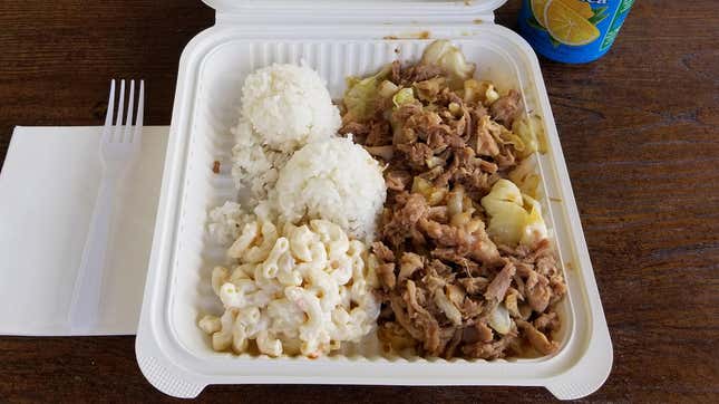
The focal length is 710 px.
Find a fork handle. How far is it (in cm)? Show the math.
Pixel: (94, 260)
Edges: (79, 333), (110, 172)
Size in pixels = √((110 - 79)² + (333 - 172)²) = 164 px
Real size ≈ 9.0 cm
Depth = focal length · real size / size in pixels = 710 · 9.0 / 164 = 39.0 cm
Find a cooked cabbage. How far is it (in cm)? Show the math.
Pixel: (513, 215)
Edges: (492, 186), (535, 242)
Size in pixels = √((535 - 492)² + (242 - 186)²) = 71 px
Real size ≈ 3.9 cm
Depth = focal length · real size / size in pixels = 710 · 3.9 / 71 = 39.0 cm
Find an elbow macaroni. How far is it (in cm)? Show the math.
Pixel: (292, 291)
Edges: (201, 320), (375, 276)
Size in pixels = √((375 - 201)² + (320 - 276)²) = 179 px
Real size ≈ 9.3 cm
Depth = focal length · real size / size in pixels = 710 · 9.3 / 179 = 36.9 cm
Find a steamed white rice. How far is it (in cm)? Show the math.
Pixel: (332, 186)
Edges: (278, 179), (386, 195)
Size in pixels = √((386 - 278)² + (195 - 179)²) = 109 px
Real size ≈ 6.2 cm
Depth = focal length · real size / size in pixels = 710 · 6.2 / 109 = 40.4 cm
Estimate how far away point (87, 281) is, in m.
0.39
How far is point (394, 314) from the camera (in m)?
0.38
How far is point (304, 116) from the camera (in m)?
0.43
